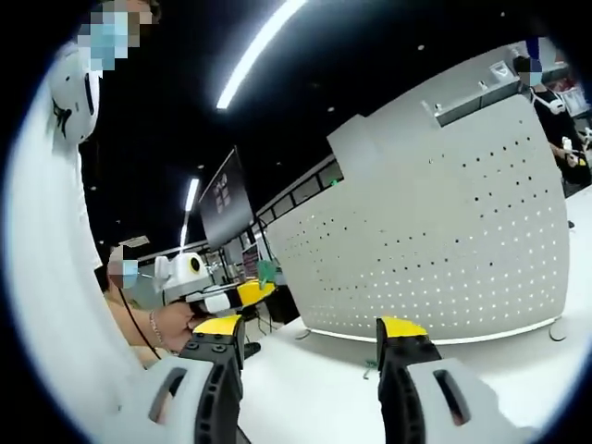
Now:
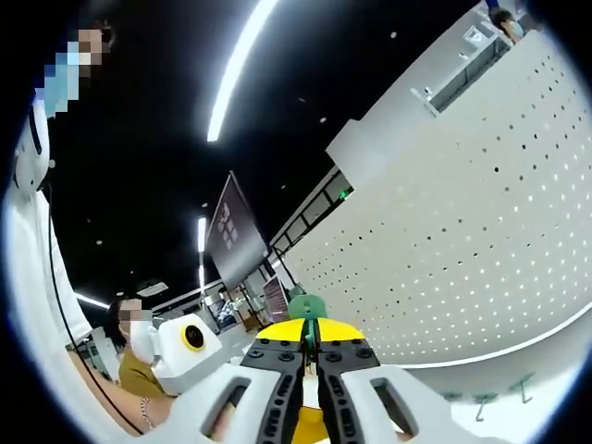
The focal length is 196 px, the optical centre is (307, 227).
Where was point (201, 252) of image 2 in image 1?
[187, 212]
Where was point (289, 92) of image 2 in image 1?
[304, 76]
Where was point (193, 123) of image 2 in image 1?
[206, 88]
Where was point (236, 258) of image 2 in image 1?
[223, 223]
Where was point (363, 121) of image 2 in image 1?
[368, 119]
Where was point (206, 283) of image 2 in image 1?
[187, 243]
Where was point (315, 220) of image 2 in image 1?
[303, 200]
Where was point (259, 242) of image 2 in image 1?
[247, 211]
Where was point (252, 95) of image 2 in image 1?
[268, 73]
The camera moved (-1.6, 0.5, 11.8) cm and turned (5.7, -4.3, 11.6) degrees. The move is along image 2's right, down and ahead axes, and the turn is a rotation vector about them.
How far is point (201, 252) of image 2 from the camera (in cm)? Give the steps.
Same point in image 1: (187, 212)
Lens distortion: too large to triangulate
Depth ~ 387.5 cm
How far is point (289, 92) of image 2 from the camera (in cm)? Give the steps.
Same point in image 1: (304, 76)
Lens distortion: too large to triangulate
Depth ~ 184.1 cm
